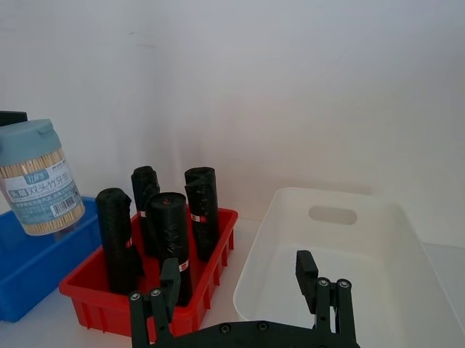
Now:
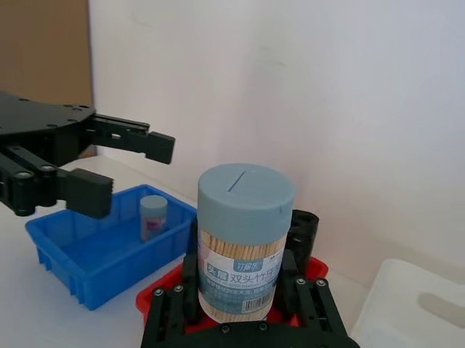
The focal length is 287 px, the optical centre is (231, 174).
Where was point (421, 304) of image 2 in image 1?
[311, 215]
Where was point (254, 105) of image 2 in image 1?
[138, 88]
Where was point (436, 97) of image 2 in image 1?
[280, 49]
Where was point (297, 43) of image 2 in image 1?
[161, 23]
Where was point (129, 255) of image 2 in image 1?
[43, 255]
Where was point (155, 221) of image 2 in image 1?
hidden
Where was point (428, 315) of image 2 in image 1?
[318, 222]
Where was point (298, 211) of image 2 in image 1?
[196, 168]
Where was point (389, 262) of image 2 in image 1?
[280, 190]
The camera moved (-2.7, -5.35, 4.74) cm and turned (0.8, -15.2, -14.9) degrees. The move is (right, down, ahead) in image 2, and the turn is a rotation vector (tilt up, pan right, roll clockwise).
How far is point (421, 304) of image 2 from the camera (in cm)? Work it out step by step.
In image 1: (311, 215)
Lens distortion: small
Without the rotation = (311, 215) rotated by (-0.8, 15.2, 14.9) degrees = (385, 256)
Parallax in y = 256 − 304 = -48 px
Pixels from centre = 256 − 174 = 82 px
Depth = (focal length × move down − pixels from centre × move ahead) / parallax = (287 × (-5.35) − 82 × 4.74) / (-48) = (-1535.45 − 388.68) / (-48) = -1924.13 / (-48) = 40.1 cm
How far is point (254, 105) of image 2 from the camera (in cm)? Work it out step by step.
In image 1: (138, 88)
Lens distortion: small
Without the rotation = (138, 88) rotated by (-0.8, 15.2, 14.9) degrees = (240, 85)
Parallax in y = 85 − 105 = -20 px
Pixels from centre = 85 − 174 = -89 px
Depth = (focal length × move down − pixels from centre × move ahead) / parallax = (287 × (-5.35) − (-89) × 4.74) / (-20) = (-1535.45 − (-421.86)) / (-20) = -1113.59 / (-20) = 55.7 cm
